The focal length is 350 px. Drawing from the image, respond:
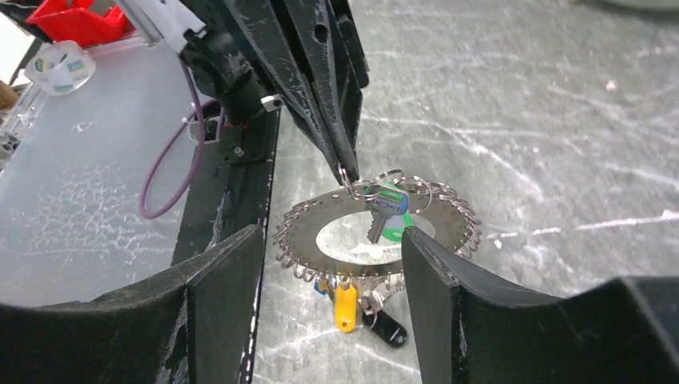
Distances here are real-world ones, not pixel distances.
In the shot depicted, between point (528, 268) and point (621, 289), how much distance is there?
1.117ft

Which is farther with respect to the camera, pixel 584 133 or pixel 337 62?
pixel 584 133

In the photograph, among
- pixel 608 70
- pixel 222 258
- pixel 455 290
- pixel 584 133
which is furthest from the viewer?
pixel 608 70

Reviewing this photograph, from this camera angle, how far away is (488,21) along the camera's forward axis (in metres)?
0.531

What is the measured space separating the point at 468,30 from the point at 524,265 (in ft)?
1.218

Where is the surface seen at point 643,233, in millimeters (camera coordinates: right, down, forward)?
(285, 41, 330)

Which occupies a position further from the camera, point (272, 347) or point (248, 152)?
point (248, 152)

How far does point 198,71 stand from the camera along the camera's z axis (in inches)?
16.42

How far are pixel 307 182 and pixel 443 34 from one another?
323mm

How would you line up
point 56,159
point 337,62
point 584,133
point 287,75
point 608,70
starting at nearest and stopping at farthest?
point 287,75 → point 337,62 → point 584,133 → point 608,70 → point 56,159

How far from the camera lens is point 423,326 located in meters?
0.110

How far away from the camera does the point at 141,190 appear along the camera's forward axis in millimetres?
492

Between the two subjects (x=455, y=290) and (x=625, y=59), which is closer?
(x=455, y=290)

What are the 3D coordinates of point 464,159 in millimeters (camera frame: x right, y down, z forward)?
(141, -37, 413)

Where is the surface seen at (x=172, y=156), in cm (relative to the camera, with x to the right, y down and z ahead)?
(-25.9, -5.1, 51.8)

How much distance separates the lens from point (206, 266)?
0.317ft

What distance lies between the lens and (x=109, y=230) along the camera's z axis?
47.0cm

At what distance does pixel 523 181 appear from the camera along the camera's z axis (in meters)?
0.383

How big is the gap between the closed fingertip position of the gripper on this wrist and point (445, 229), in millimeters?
92

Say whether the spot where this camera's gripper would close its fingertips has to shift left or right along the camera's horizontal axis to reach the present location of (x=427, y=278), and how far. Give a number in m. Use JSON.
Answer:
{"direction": "right", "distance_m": 0.030}

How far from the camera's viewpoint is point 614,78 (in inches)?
16.86

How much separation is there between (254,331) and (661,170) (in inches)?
17.93

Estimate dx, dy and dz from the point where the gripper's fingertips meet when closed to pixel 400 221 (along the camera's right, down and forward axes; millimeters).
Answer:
(38, -1, 54)

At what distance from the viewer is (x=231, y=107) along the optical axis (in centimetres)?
48.2

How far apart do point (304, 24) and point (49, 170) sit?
610 millimetres

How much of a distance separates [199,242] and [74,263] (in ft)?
0.602

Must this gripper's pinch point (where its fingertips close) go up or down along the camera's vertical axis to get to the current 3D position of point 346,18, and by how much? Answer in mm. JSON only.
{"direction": "up", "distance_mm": 125}
